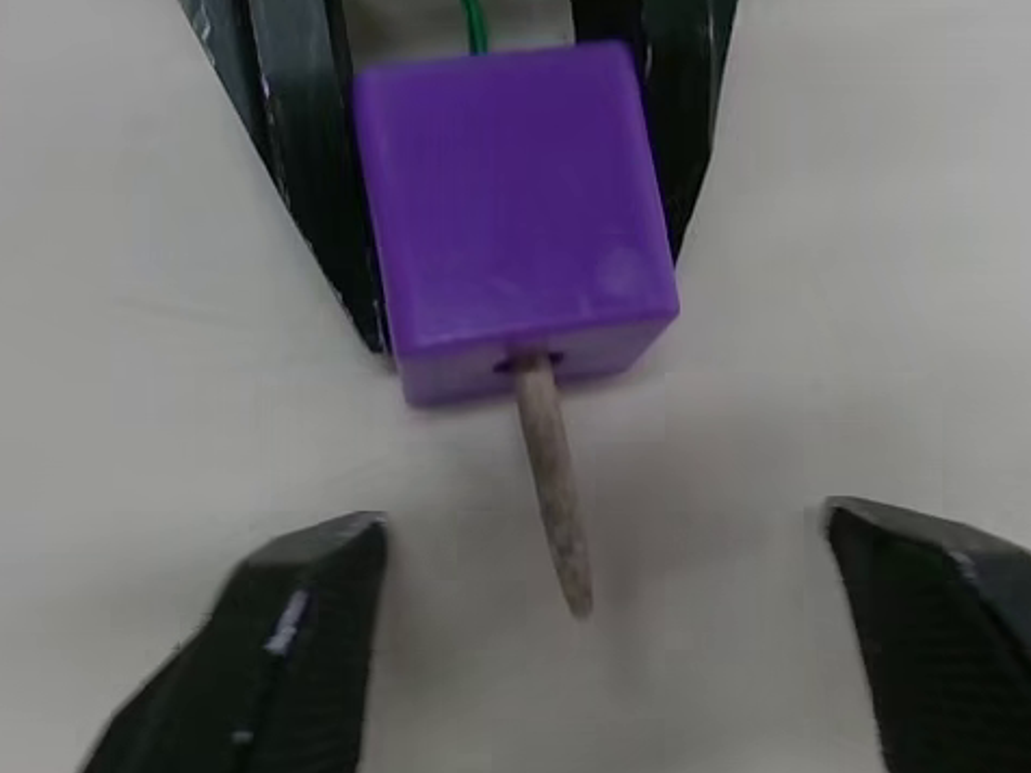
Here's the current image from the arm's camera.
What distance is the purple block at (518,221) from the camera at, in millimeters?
85 mm

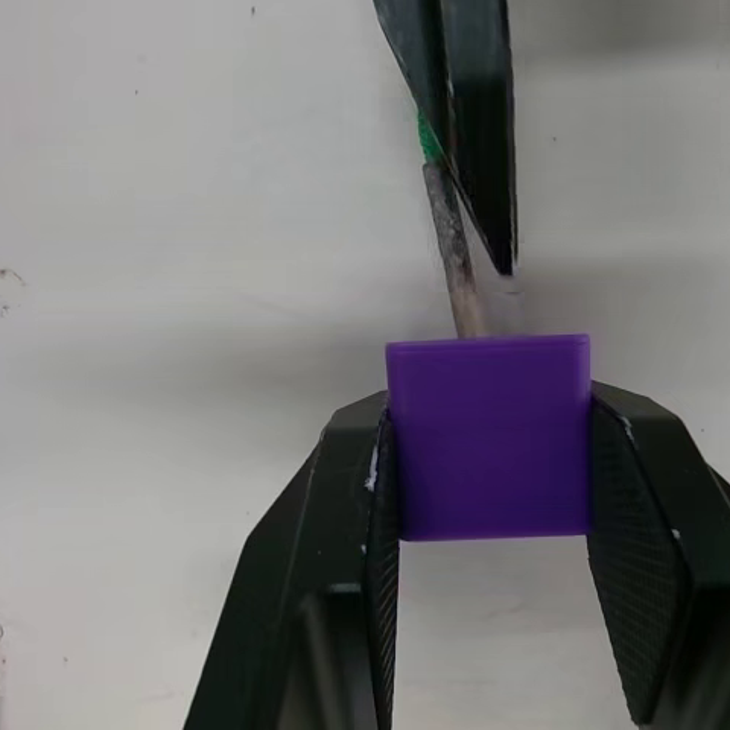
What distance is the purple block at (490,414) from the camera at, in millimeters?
83 mm

